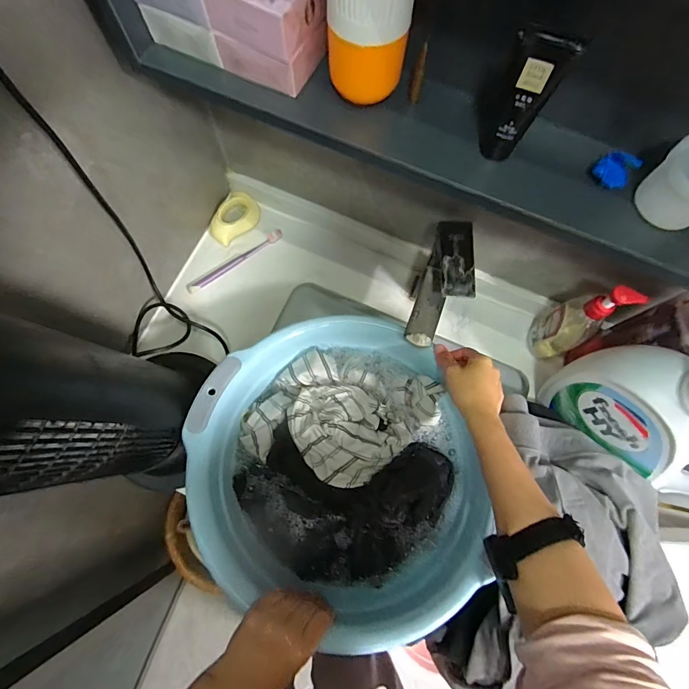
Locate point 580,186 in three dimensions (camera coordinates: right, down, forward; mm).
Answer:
(226, -151, 373)

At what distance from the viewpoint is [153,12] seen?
34.9cm

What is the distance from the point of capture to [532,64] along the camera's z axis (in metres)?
0.276

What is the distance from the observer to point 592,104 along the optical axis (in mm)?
356

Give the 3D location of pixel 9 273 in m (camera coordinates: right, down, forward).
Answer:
(-0.337, -0.072, 0.392)

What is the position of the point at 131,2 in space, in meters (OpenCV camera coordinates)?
(-0.188, -0.303, 0.343)

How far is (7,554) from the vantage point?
0.576 metres

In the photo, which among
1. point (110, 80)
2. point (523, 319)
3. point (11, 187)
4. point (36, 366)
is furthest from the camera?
point (523, 319)

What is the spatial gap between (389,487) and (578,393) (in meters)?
0.283

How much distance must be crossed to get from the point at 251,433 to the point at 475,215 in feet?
1.425

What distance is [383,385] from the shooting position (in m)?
0.579

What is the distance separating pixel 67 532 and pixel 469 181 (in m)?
0.850

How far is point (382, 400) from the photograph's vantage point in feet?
1.906

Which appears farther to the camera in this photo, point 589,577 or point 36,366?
point 36,366

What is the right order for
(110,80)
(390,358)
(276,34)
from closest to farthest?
(276,34), (110,80), (390,358)

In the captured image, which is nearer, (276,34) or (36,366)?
(276,34)

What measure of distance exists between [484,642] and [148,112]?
779mm

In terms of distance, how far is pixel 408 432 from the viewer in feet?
1.839

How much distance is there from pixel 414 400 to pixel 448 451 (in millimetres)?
88

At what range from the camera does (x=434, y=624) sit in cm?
42.1

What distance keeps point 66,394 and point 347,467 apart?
37.6cm

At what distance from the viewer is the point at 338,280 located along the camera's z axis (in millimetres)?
691

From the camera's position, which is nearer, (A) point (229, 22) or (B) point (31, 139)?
(A) point (229, 22)
